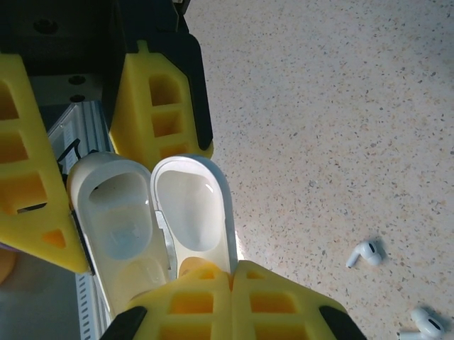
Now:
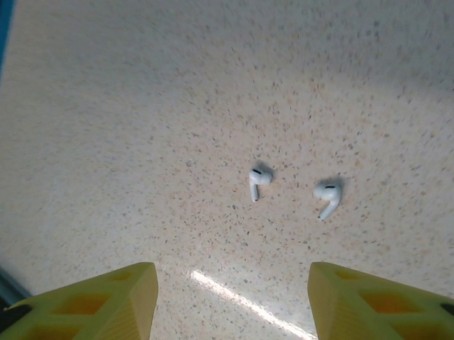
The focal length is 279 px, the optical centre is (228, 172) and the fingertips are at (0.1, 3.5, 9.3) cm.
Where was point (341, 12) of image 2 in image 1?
out of view
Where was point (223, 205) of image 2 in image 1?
[315, 242]
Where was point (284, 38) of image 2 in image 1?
out of view
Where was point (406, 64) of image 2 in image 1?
out of view
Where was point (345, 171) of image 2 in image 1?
out of view
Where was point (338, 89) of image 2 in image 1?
out of view
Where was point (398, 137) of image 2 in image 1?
out of view
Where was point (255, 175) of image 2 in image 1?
[367, 249]
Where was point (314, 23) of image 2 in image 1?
out of view
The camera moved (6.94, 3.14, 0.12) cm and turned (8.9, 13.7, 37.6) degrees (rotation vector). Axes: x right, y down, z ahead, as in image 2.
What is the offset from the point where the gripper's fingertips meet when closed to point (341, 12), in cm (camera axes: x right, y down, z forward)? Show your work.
In image 1: out of view, so can't triangulate
Depth ≈ 24.5 cm
Right of the camera ≈ 10.1 cm
Down from the camera ≈ -14.3 cm
Offset = (right, down, depth) - fingertips = (10.1, -14.3, 24.5) - (0.1, 3.5, 9.3) = (10.0, -17.8, 15.2) cm
Would closing now pinch that exact spot? no
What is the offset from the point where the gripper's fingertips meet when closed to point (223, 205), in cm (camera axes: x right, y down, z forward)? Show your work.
In image 1: (315, 242)
Lens distortion: small
With the camera's turn undone = (315, 242) rotated by (-8.9, -13.7, -37.6) degrees = (289, 235)
Shift in x = 289 - 223 = 66 px
Pixels from centre = 289 - 228 = 61 px
Depth = (focal length · move right - pixels from centre · move ahead) / shift = (279 · 6.94 - 61 · 0.12) / 66 = (1936.26 - 7.32) / 66 = 1928.94 / 66 = 29.2 cm
Right of the camera = (x - centre x) · depth / focal length = (223 - 228) · 29.2 / 279 = -0.5 cm
Down from the camera = (y - centre y) · depth / focal length = (205 - 172) · 29.2 / 279 = 3.5 cm
Offset = (right, down, depth) - fingertips = (-0.5, 3.5, 29.2) - (0.1, 3.5, 9.3) = (-0.6, 0.0, 19.9) cm
Would closing now pinch that exact spot? no
